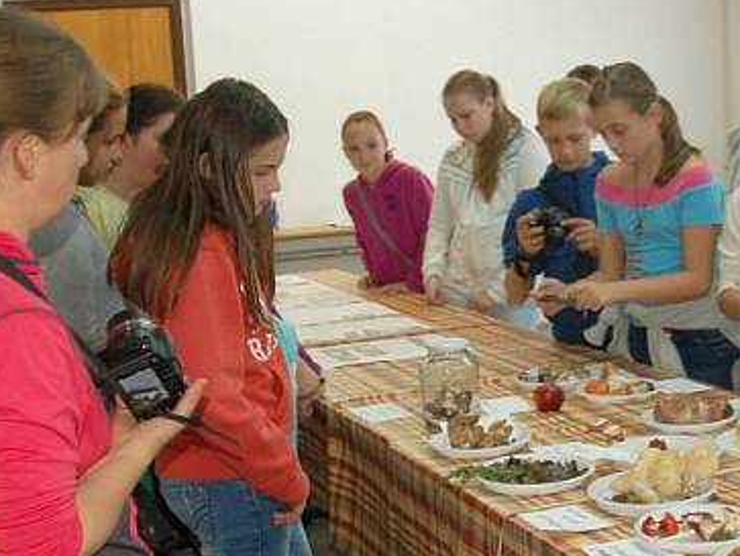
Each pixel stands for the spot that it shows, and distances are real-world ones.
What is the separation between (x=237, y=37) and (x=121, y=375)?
597cm

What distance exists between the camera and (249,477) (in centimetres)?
215

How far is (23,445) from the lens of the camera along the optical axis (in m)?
1.25

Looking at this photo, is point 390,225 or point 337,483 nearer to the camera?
point 337,483

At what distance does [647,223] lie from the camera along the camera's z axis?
3.11 metres

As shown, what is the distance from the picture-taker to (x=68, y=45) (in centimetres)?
139

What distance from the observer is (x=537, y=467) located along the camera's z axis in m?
2.22

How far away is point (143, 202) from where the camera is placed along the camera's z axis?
2.13m

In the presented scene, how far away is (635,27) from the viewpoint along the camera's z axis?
800 centimetres

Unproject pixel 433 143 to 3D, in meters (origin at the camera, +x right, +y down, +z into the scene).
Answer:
(0.38, -0.79, 7.56)

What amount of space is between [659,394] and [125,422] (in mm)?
1508

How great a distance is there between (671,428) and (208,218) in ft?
3.21

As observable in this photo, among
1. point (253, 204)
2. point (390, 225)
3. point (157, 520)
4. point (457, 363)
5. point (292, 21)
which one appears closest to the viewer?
point (157, 520)

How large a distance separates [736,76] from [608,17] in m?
1.01

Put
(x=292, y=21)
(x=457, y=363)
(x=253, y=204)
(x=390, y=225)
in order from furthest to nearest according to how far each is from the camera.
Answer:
1. (x=292, y=21)
2. (x=390, y=225)
3. (x=457, y=363)
4. (x=253, y=204)

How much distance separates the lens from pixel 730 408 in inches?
98.2

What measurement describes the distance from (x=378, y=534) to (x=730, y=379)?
1.05 m

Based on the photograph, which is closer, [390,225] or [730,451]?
[730,451]

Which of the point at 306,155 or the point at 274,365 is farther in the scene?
the point at 306,155

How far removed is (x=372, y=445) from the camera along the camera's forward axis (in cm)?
272

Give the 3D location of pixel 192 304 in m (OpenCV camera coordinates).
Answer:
(-0.27, 0.04, 2.04)

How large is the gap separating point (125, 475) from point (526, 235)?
227 centimetres

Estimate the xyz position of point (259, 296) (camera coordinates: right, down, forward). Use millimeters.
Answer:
(-176, 30, 2121)
